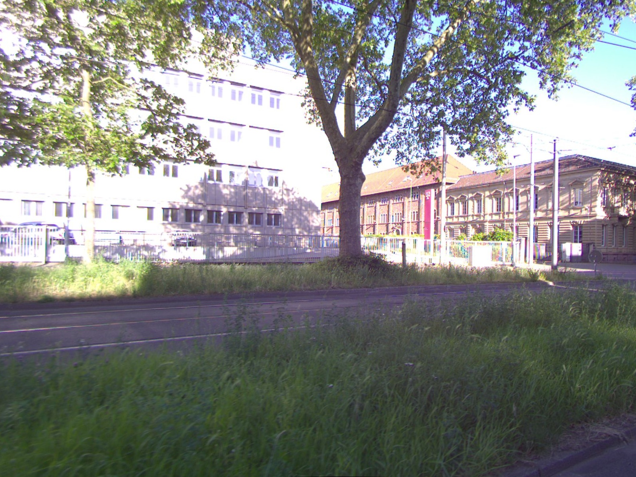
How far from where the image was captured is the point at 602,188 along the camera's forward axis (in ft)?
140

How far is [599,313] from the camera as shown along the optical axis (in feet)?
18.7

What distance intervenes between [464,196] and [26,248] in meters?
52.6

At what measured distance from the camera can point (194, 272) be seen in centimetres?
1119

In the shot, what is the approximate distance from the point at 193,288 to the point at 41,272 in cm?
364

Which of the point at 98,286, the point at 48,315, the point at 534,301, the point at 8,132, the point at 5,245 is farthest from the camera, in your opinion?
the point at 5,245

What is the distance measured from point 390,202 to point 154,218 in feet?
149

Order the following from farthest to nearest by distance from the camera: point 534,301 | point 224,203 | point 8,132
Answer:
point 224,203
point 8,132
point 534,301

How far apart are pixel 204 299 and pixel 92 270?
120 inches

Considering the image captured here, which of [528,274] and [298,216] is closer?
[528,274]

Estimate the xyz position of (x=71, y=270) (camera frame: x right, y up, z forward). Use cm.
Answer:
(-632, -80, 1046)

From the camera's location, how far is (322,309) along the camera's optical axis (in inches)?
342

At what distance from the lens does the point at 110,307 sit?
29.1 ft

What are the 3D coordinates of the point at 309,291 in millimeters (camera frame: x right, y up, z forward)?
(-249, -1463, 11291)

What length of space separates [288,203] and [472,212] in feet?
90.7

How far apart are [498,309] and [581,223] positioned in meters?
46.3

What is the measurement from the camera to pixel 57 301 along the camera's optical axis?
8811 mm

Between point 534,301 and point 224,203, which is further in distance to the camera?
point 224,203

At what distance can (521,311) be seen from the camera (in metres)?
5.70

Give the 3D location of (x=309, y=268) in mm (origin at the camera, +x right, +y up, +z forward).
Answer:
(-263, -904, 12494)

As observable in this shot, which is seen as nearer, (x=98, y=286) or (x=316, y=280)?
(x=98, y=286)

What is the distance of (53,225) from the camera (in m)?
23.1

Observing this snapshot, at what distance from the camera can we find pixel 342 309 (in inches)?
342
